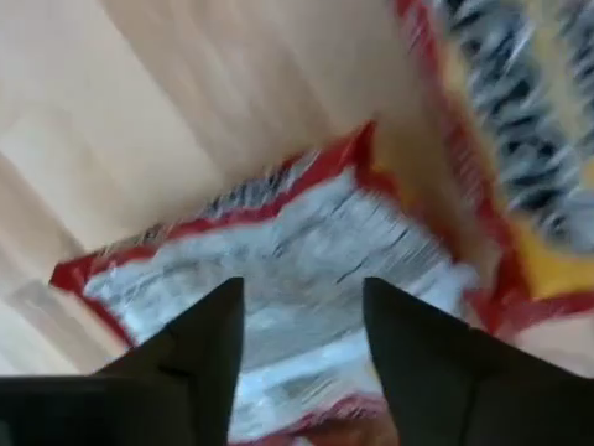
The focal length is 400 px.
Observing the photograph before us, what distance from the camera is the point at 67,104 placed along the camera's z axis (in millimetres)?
145

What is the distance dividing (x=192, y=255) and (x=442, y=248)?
3.85 inches

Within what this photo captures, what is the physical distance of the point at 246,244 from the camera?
0.16 m

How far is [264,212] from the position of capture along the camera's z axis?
0.15 meters

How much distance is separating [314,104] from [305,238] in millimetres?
51

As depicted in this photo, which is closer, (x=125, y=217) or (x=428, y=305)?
(x=428, y=305)

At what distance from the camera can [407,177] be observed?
0.424 feet

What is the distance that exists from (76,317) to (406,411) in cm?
18.8

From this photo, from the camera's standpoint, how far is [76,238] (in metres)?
0.18

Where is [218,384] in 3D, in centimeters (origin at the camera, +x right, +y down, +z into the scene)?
(-1.5, 3.0, 7.3)

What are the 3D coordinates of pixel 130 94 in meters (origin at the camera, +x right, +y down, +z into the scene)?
(-0.059, -0.045, 0.137)

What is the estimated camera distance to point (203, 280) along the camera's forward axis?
171 millimetres

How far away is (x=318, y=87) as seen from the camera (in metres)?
0.12

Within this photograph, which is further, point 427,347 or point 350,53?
point 350,53

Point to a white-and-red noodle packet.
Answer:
[275, 253]

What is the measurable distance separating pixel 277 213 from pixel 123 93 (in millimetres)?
70

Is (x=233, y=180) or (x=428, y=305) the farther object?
(x=233, y=180)

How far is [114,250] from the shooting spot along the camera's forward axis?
0.17 m
